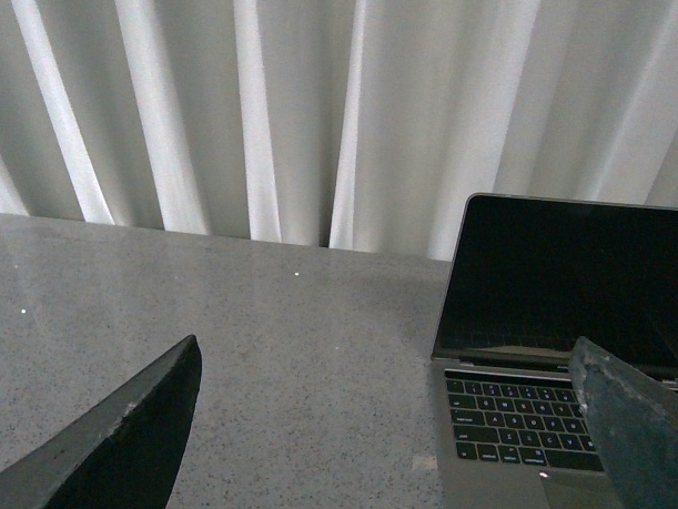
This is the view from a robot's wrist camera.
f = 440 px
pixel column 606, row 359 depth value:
9 centimeters
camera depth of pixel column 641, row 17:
49 centimeters
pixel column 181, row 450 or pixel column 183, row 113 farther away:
pixel column 183, row 113
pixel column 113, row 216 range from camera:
71 centimeters
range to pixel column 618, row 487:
8 centimeters
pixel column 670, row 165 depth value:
56 centimeters
